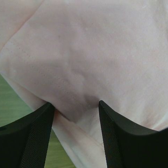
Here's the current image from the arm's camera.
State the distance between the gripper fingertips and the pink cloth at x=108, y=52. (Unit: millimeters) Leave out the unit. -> 63
